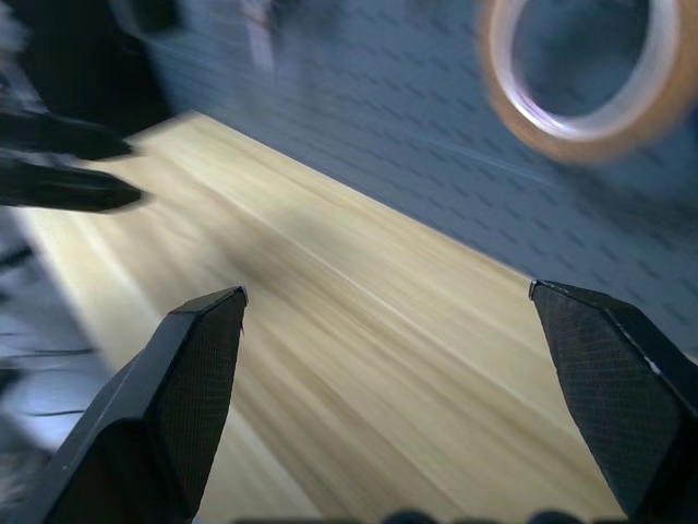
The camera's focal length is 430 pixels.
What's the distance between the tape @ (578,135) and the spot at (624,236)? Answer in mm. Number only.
96
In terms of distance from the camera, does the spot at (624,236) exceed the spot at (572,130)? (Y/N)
Y.
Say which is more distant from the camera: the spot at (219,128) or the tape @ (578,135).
spot at (219,128)
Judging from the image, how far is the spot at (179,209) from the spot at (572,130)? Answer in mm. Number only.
403
